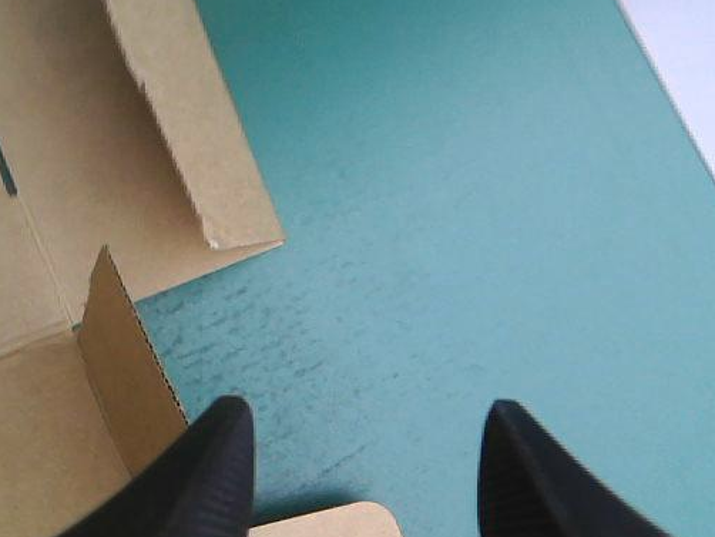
Query: Which is the far one, the spot at pixel x=567, y=44 or the spot at pixel x=80, y=158? Use a full sentence.
Result: Between the spot at pixel x=567, y=44 and the spot at pixel x=80, y=158, the greater distance from the camera belongs to the spot at pixel x=567, y=44.
Query: For this image, determine the depth of the spot at pixel x=556, y=368. Use a full sentence.
Result: The spot at pixel x=556, y=368 is at a depth of 39.7 centimeters.
Query: Please determine how far apart the spot at pixel x=80, y=158 and the spot at pixel x=556, y=368 are. Use a full sentence.
Result: As the crow flies, the spot at pixel x=80, y=158 to the spot at pixel x=556, y=368 is 27.1 centimeters.
Query: How far is the spot at pixel x=80, y=113 from me, looking through this camera? Use a full sentence.
Result: Seen from the camera, the spot at pixel x=80, y=113 lies at a depth of 32.7 centimeters.
Query: Where along the depth axis is the spot at pixel x=544, y=324, counting from the camera? Use a full sentence.
Result: The spot at pixel x=544, y=324 sits 39.9 centimeters from the camera.
Query: i need the depth for the spot at pixel x=338, y=126
Use a full sentence.
Result: The spot at pixel x=338, y=126 has a depth from the camera of 37.1 centimeters.
